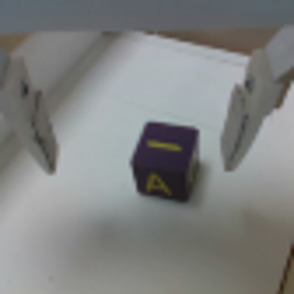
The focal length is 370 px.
Q: For my lab report, what is the width of the purple block at (162, 159)? I need it in meters. Format: JSON
A: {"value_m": 0.035}
